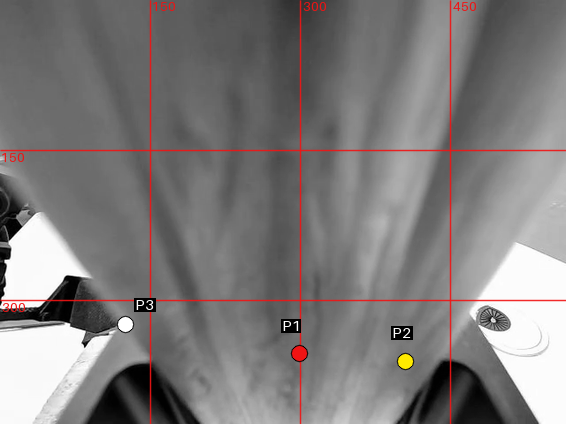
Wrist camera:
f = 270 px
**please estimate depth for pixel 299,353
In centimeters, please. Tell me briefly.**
7.2 cm or so.

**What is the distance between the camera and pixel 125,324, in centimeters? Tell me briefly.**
Approximately 6.9 cm.

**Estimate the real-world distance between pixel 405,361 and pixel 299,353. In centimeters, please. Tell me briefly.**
Around 2.6 cm, point to point.

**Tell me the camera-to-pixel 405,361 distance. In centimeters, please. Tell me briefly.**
Depth: 6.4 cm.

